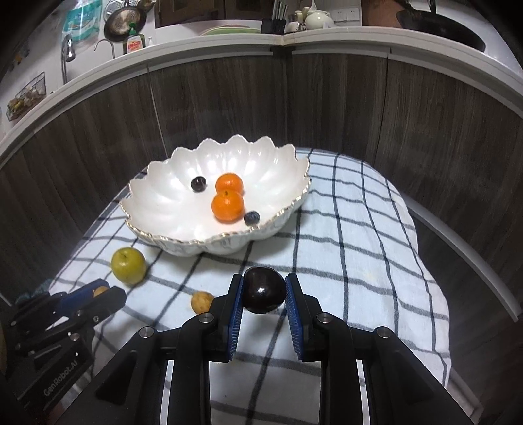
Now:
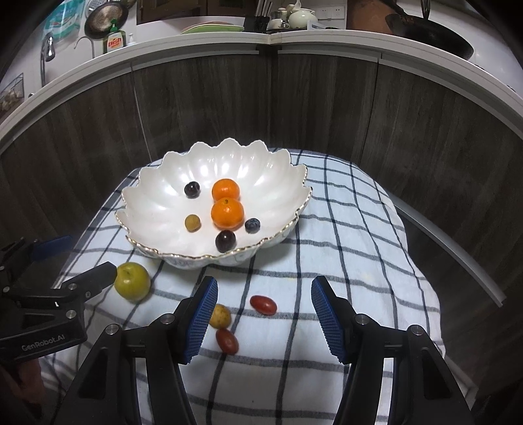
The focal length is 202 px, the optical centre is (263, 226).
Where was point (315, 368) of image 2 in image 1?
[298, 369]
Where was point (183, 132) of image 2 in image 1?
[199, 130]
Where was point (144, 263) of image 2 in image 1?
[144, 250]
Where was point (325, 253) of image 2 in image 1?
[324, 248]
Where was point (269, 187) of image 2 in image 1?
[274, 182]
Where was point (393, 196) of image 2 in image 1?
[407, 197]
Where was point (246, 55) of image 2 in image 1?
[260, 56]
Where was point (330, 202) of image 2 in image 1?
[336, 198]
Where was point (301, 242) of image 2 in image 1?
[300, 237]
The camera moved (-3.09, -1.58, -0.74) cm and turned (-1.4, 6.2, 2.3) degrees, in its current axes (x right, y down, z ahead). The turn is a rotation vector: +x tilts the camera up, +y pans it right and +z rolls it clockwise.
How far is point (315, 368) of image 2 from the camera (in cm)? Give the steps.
In image 1: (298, 369)
Lens distortion: too large to triangulate
Depth by eye ≈ 15.5 cm
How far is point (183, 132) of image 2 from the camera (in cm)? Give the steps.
In image 1: (199, 130)
Lens distortion: too large to triangulate
Depth by eye ≈ 52.1 cm
